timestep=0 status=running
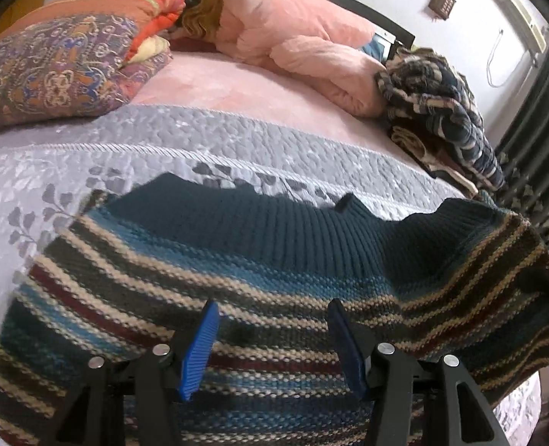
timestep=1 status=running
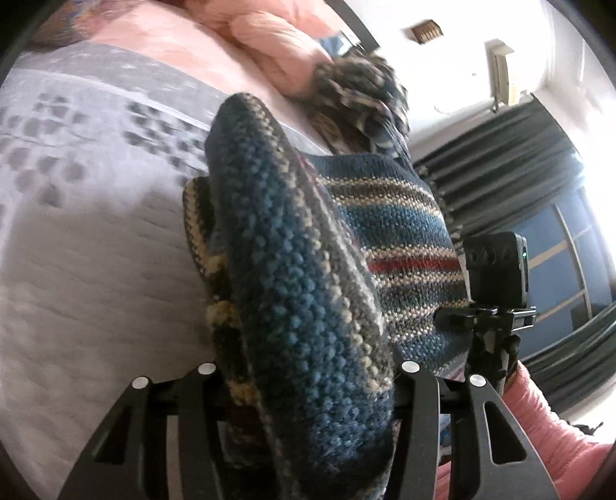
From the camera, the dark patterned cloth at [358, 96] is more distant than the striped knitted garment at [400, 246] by 376mm.
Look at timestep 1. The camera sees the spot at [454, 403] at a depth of 61mm.
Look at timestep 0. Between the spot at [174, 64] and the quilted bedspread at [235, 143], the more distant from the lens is the spot at [174, 64].
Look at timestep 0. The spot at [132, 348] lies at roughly 106mm from the camera.
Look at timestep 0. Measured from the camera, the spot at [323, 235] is 209mm away.
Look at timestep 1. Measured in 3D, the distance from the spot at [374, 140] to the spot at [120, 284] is 701mm.
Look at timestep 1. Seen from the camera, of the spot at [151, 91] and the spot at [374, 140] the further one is the spot at [374, 140].
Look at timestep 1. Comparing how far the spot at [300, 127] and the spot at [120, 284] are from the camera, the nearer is the spot at [120, 284].
